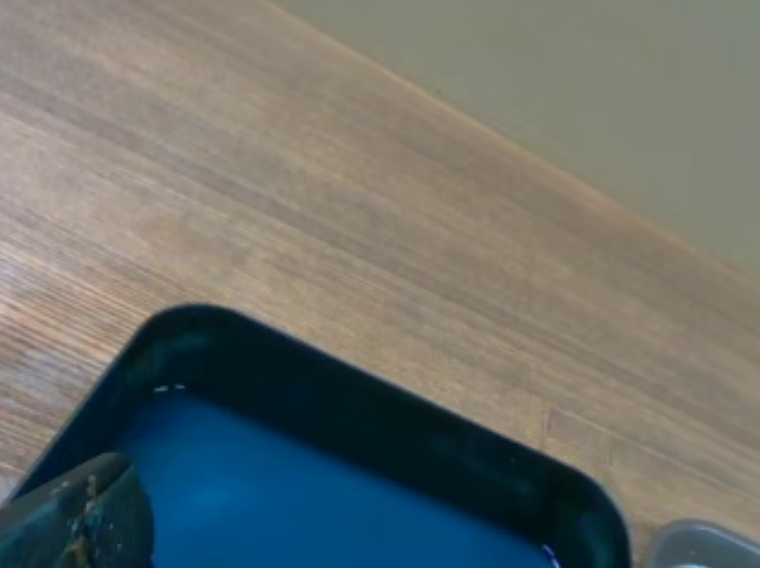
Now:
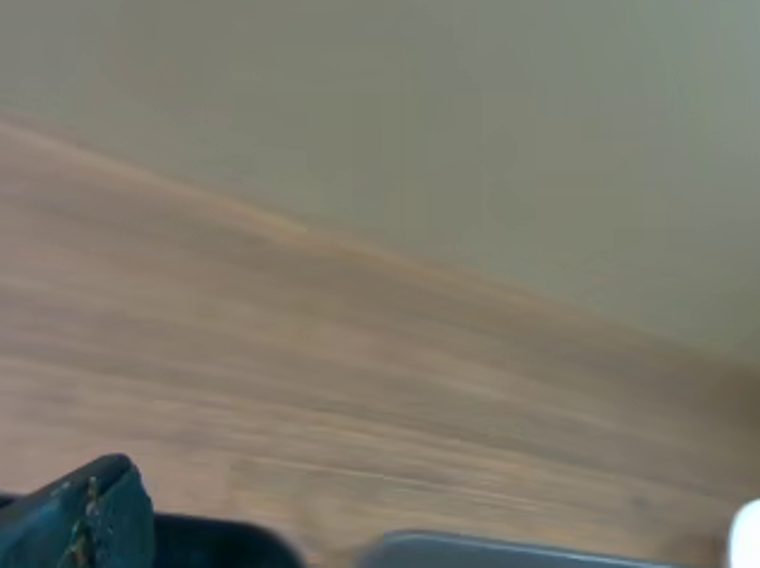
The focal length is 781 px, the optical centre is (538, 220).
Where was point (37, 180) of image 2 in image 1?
[401, 117]
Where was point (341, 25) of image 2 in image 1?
[694, 9]
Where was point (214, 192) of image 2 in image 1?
[540, 155]
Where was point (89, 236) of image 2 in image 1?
[439, 174]
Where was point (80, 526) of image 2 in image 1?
on the gripper
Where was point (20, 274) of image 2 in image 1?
[386, 196]
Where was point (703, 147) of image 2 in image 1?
out of view
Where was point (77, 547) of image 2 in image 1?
on the gripper
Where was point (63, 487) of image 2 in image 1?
on the gripper
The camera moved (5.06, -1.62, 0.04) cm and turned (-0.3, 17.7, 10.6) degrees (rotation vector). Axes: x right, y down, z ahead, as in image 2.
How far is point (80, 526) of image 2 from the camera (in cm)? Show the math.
Same point in image 1: it moves with the camera, so can't triangulate
Depth ~ 8.2 cm
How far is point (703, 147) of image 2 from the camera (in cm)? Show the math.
Same point in image 1: out of view, so can't triangulate
Depth ~ 70.2 cm
